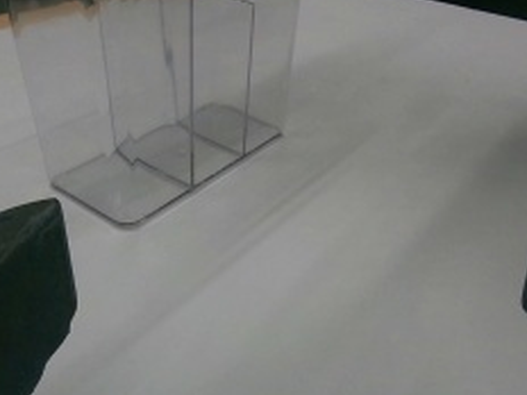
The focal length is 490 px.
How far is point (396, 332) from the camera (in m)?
0.189
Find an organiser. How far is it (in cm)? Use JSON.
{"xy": [157, 96], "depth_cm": 19.7}
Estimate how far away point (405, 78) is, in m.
0.385
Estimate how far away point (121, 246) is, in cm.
21.4
